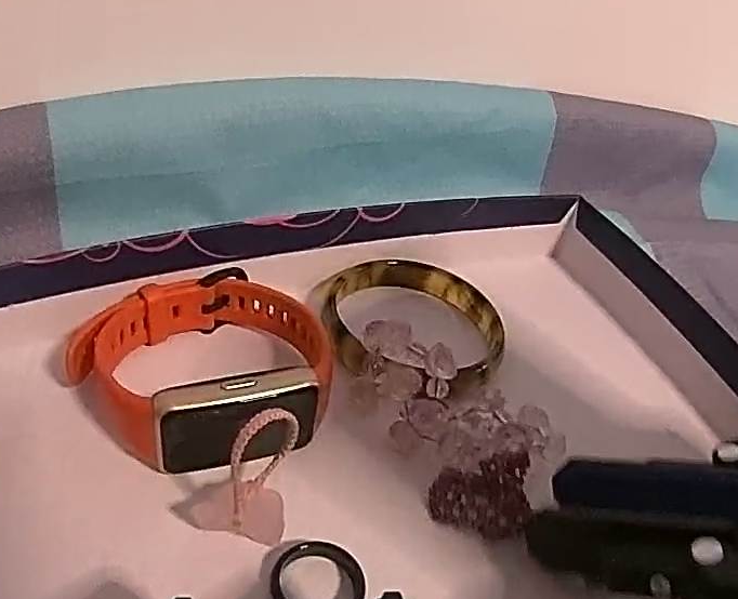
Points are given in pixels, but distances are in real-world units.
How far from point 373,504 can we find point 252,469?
33 mm

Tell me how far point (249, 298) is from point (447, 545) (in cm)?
9.5

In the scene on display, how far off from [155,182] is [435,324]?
4.92 inches

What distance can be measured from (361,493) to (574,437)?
7.6 centimetres

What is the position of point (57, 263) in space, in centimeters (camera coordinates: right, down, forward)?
(-8.9, -1.4, 17.8)

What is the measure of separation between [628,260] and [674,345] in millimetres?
40

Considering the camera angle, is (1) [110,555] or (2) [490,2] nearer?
(1) [110,555]

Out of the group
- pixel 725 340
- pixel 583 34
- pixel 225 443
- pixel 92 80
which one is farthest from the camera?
pixel 583 34

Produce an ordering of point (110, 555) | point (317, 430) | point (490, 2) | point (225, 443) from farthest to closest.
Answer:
point (490, 2)
point (317, 430)
point (225, 443)
point (110, 555)

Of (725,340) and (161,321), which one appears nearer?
(161,321)

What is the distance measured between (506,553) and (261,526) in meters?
0.065

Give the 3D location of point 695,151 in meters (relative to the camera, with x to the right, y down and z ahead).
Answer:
(0.228, -0.113, 0.422)

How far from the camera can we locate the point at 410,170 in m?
0.316

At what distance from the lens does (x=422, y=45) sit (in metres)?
0.307

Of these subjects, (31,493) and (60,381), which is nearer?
(31,493)

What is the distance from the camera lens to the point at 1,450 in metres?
0.153

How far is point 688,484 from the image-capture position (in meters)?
0.145

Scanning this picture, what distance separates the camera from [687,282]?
30.1 centimetres

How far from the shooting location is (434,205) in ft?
0.789

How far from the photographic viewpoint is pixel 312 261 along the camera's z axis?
224 mm

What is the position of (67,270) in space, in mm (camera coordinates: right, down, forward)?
(-87, -11, 181)

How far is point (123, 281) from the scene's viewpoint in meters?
0.192

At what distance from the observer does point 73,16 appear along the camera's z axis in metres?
0.223
